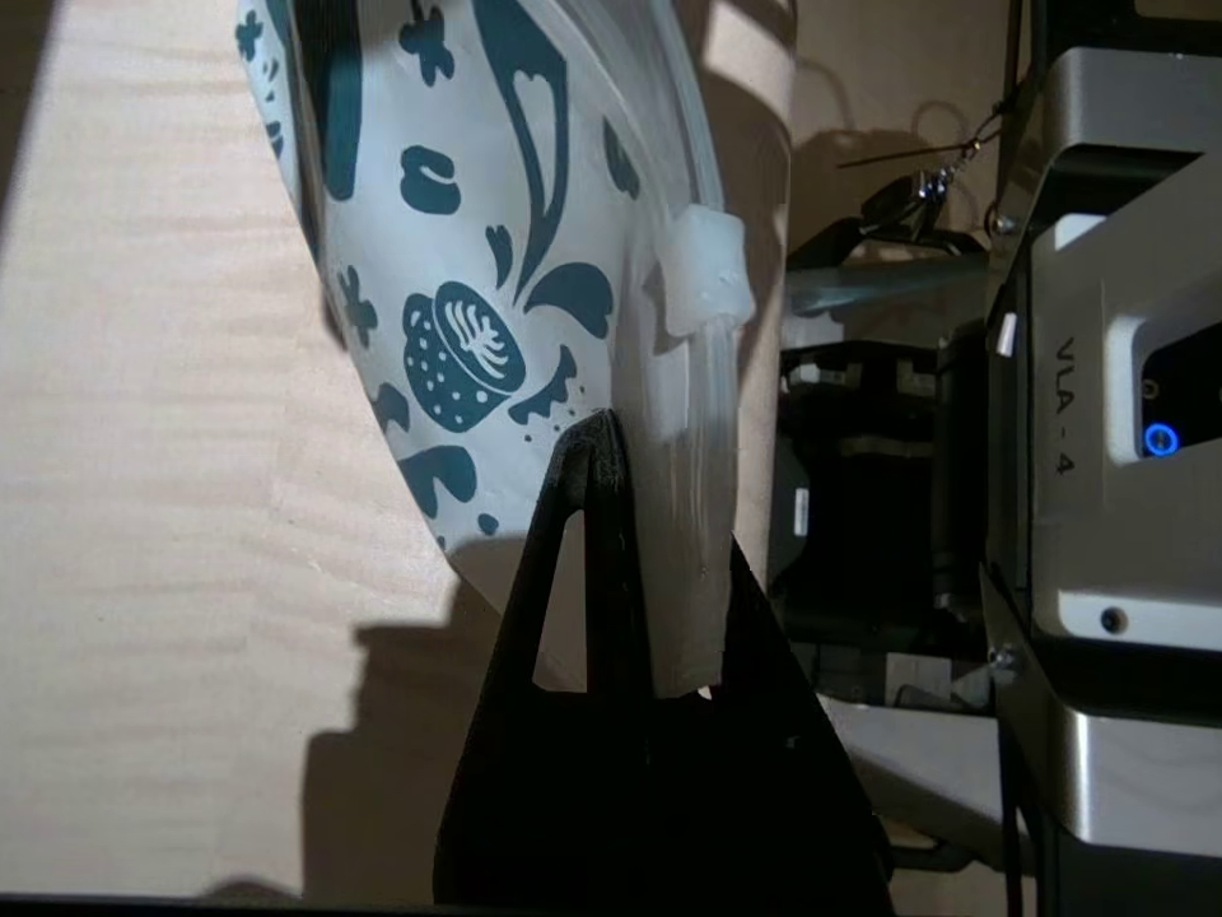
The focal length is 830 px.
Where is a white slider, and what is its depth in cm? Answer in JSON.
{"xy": [705, 269], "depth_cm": 8.1}
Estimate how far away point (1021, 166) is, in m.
0.419
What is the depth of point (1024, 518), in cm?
38.6
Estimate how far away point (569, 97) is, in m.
0.114
